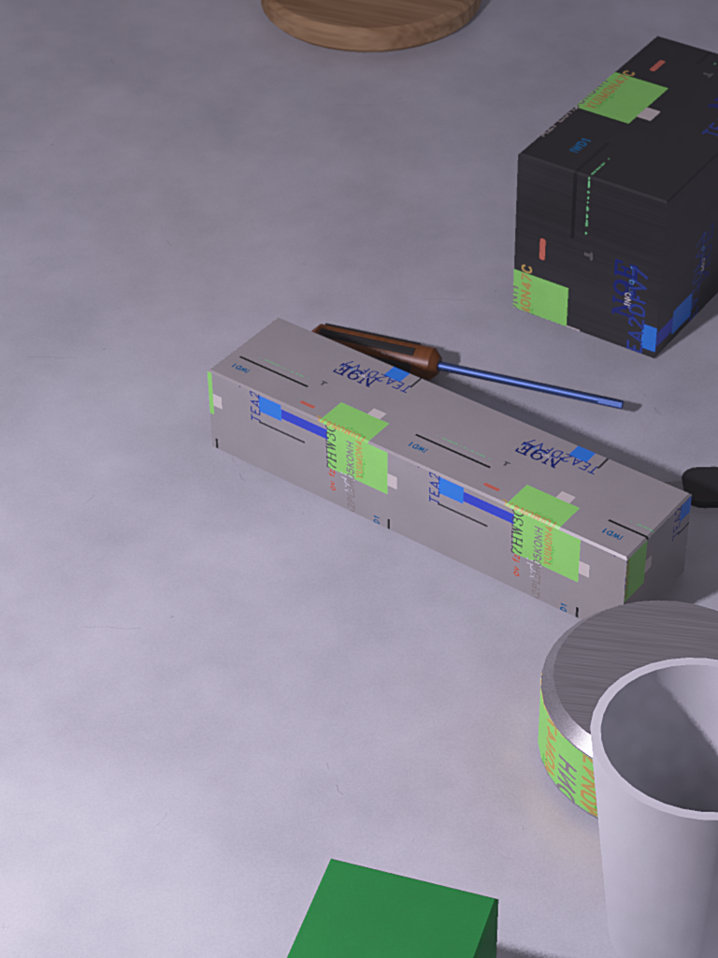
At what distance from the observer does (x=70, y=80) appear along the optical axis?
115.1cm

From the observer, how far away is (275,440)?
892mm

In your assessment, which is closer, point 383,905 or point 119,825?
point 383,905

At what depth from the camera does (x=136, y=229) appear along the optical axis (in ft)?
3.425

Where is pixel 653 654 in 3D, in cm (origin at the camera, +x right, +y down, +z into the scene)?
(10.0, 5.9, 77.3)

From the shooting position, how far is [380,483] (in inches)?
34.09

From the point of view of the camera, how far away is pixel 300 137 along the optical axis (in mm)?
1105

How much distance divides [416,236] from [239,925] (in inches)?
15.85

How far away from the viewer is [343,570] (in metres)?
0.861

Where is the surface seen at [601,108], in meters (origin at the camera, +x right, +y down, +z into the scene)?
(0.103, -0.157, 0.970)

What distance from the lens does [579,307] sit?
38.16 inches

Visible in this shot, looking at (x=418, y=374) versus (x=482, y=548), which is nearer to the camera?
(x=482, y=548)

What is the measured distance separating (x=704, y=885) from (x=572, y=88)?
56.4 cm

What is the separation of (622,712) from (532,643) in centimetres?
13.8

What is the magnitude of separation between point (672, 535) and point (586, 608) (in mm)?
41

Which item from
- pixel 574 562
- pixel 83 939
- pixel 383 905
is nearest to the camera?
pixel 383 905

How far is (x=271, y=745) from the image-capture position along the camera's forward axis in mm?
791
